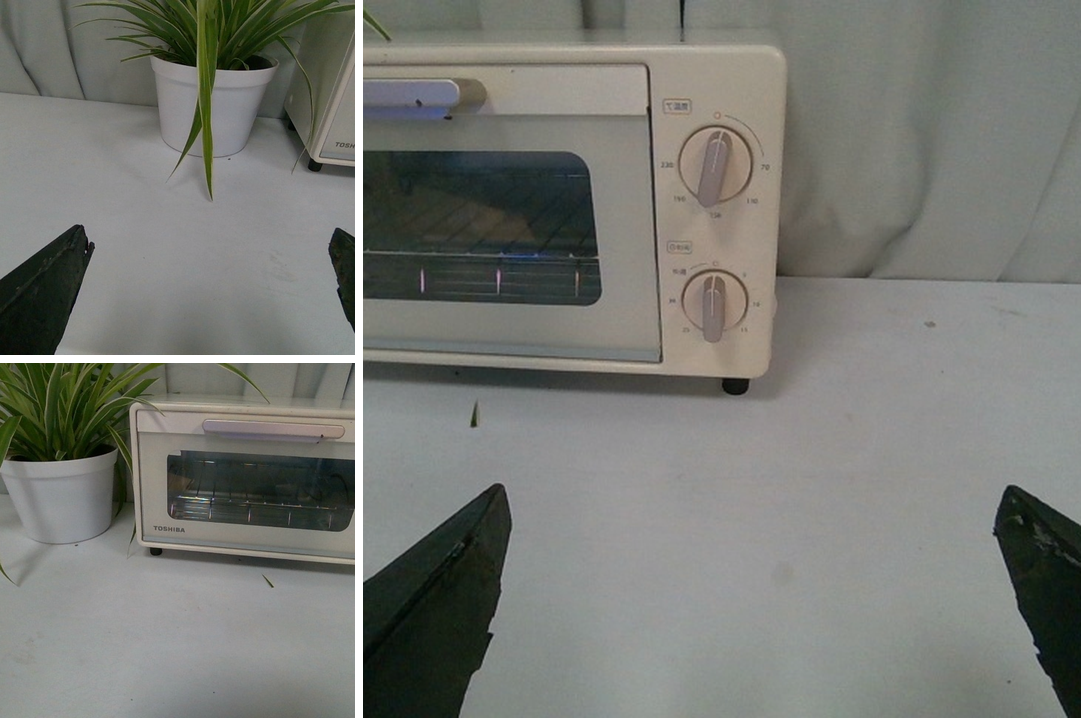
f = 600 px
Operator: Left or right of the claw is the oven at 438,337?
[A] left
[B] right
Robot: [A]
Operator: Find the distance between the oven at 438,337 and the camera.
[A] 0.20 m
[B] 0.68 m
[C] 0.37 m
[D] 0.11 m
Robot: [C]
